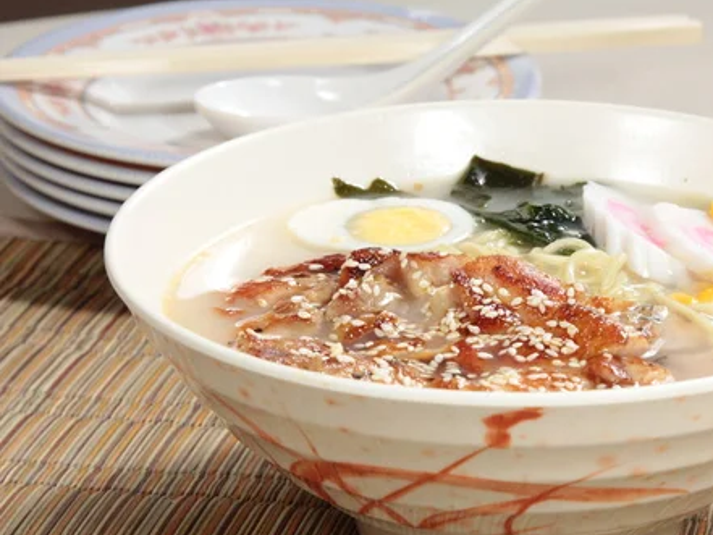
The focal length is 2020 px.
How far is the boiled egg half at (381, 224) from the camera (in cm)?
52.9
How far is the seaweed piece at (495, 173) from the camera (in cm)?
54.7
